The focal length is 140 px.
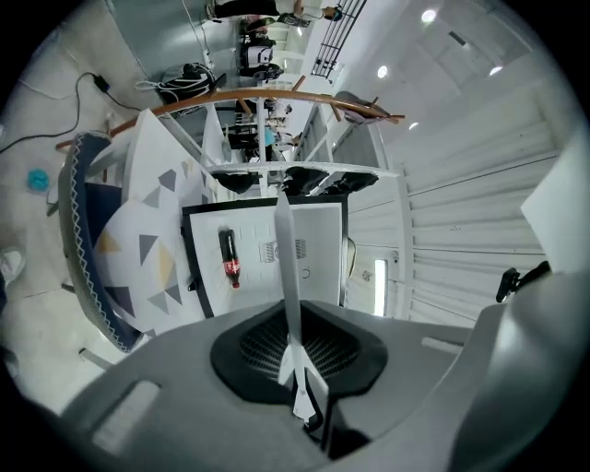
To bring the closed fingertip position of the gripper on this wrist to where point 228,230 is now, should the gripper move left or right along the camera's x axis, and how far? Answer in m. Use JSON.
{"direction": "left", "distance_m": 0.257}

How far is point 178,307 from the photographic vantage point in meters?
0.27

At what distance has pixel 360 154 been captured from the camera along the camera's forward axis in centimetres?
108.1

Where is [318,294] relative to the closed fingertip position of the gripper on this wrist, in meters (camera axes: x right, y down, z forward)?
(0.098, 0.207, 0.454)

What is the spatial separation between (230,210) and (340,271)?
1.229ft

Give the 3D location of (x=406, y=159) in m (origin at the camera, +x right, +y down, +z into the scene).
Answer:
(1.516, -1.015, 1.442)

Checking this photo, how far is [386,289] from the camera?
1.76 m

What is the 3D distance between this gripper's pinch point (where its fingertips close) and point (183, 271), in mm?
380

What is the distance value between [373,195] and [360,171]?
5.985ft

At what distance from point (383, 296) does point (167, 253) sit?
2392 mm

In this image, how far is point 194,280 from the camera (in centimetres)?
34.1

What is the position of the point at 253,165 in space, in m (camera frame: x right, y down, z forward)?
(-0.212, -0.365, 0.681)

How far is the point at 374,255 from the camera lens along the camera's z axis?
242.8cm

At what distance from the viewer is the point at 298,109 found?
3.02 meters

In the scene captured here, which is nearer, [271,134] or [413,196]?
[271,134]

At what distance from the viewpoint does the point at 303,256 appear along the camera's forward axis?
62.4 cm

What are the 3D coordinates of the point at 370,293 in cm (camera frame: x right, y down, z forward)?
(157.8, 123.7, 253.8)

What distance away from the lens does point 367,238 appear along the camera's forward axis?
8.564 feet

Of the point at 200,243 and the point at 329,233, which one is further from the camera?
the point at 329,233

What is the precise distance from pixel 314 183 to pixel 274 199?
0.52 metres

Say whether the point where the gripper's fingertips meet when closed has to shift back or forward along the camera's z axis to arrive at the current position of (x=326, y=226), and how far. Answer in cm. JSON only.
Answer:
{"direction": "forward", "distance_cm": 37.1}

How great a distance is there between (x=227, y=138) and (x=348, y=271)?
4.618ft

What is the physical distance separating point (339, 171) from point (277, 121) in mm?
621

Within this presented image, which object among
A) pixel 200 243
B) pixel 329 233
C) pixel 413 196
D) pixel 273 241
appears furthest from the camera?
pixel 413 196

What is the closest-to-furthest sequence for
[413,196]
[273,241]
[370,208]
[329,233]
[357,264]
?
[329,233] < [273,241] < [413,196] < [370,208] < [357,264]

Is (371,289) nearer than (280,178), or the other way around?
(280,178)

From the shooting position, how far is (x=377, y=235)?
2.33m
